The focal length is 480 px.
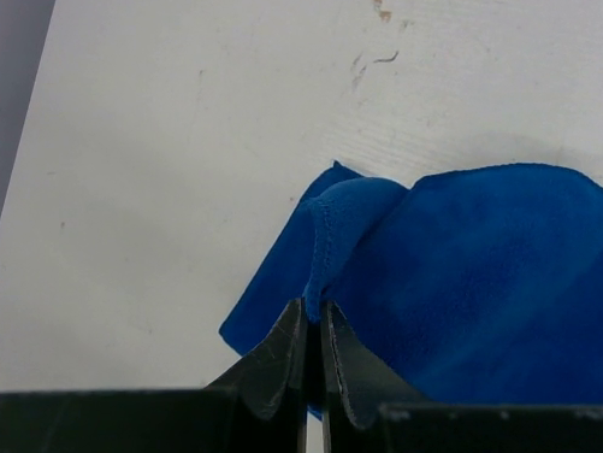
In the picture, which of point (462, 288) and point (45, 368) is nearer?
point (462, 288)

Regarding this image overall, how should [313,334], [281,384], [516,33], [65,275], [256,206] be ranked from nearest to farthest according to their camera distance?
[281,384], [313,334], [516,33], [256,206], [65,275]

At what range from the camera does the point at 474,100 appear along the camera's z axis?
28.2cm

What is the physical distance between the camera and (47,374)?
42.0 centimetres

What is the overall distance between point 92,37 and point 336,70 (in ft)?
0.75

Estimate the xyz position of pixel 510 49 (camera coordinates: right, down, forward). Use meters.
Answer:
(0.122, -0.102, 0.275)

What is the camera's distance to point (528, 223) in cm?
23.5

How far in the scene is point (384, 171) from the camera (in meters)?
0.30

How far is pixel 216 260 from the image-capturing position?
0.35 metres

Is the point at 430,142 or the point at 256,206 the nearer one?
the point at 430,142

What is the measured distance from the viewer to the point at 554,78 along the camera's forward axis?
265mm

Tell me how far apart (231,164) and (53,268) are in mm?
200

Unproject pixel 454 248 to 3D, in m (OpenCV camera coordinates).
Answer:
(0.073, 0.011, 0.224)

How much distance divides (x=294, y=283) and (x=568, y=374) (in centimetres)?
16.9

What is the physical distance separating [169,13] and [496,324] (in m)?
0.33

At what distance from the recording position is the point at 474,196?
24.6 centimetres

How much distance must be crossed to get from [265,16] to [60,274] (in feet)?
0.90

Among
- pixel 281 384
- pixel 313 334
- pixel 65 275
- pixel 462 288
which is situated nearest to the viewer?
pixel 281 384

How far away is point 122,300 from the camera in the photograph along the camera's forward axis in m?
0.39

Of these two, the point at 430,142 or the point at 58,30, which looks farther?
the point at 58,30

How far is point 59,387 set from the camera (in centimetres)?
41.3

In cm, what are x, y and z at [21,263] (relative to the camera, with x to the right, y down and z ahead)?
(-25.8, 3.4, 44.0)

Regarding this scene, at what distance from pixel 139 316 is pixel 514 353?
0.917 ft
